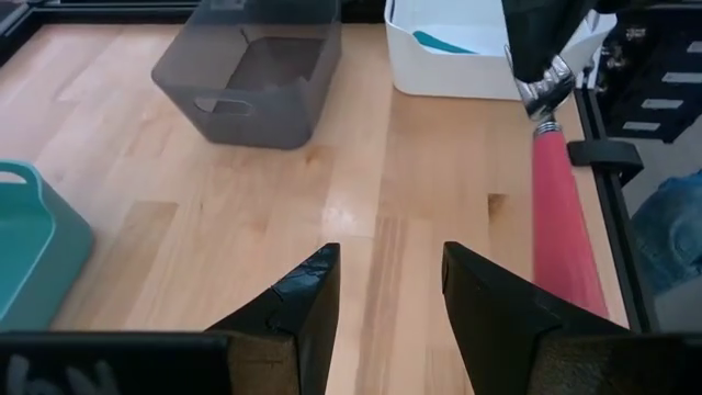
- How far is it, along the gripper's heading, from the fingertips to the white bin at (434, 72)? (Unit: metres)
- 0.274 metres more.
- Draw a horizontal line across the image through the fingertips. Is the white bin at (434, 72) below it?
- No.
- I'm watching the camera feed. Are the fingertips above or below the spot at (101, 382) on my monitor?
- The fingertips appear above the spot at (101, 382) in the photo.
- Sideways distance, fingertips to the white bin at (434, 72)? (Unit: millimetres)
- Estimate: 68 millimetres to the right.
